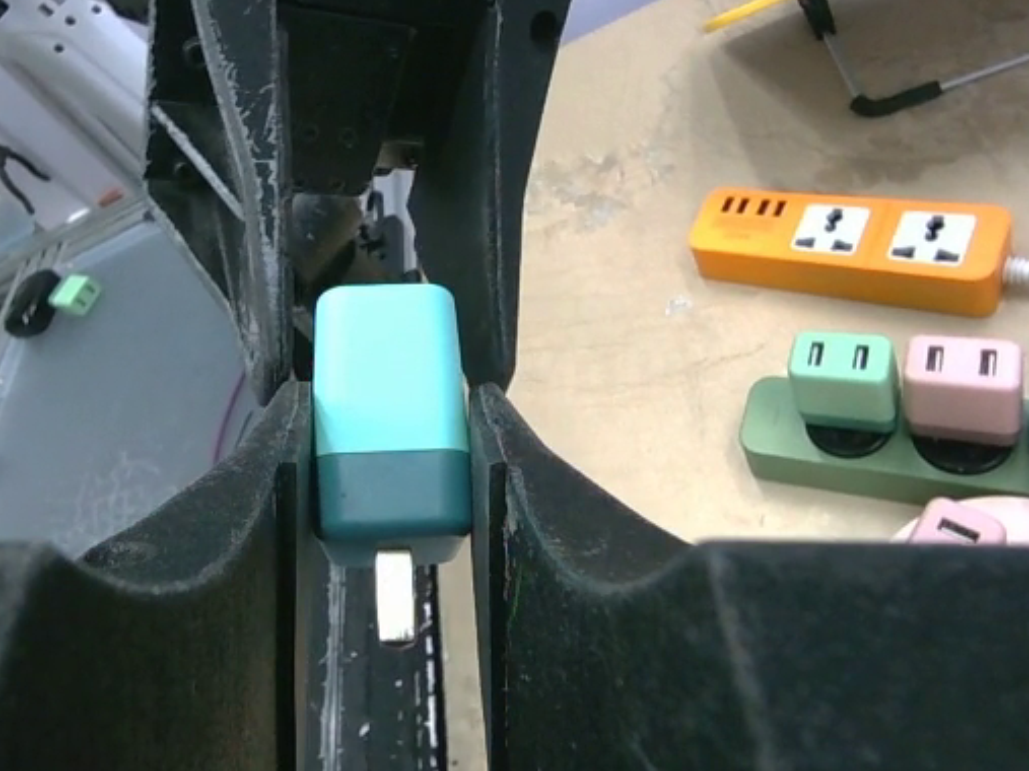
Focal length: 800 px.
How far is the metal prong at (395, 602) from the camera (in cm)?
12.4
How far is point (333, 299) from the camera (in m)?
0.143
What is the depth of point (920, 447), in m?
0.352
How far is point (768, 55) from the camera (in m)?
0.594
